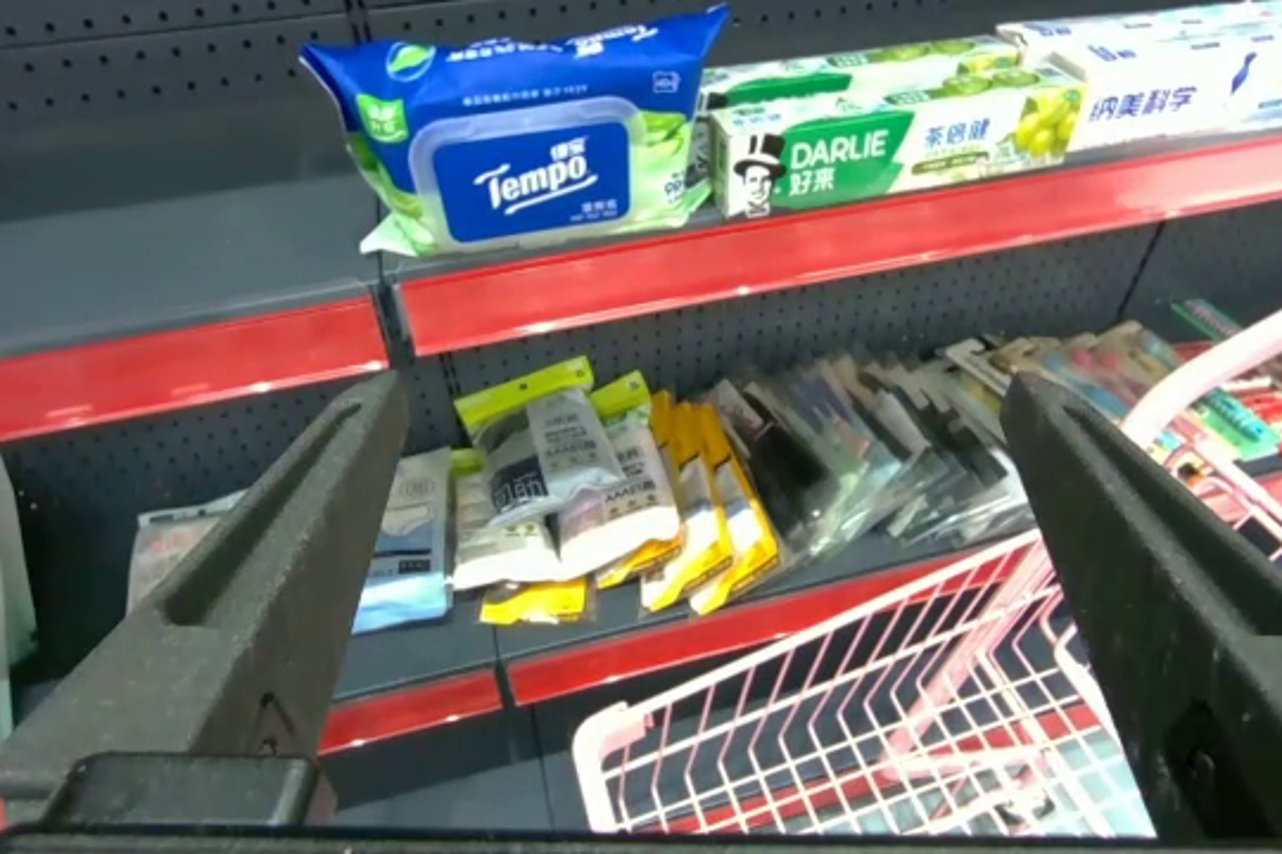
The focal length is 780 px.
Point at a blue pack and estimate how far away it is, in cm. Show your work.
Pixel: (518, 141)
Edges: (352, 152), (692, 118)
Size in pixels = √((692 - 352)² + (152 - 118)²) = 342 px
Physical size ≈ 16.9 cm
Depth = focal length · physical size / size in pixels = 780 · 16.9 / 342 = 38.5 cm
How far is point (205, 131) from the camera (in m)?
0.564
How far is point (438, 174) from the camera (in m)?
0.374
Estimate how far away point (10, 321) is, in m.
0.398
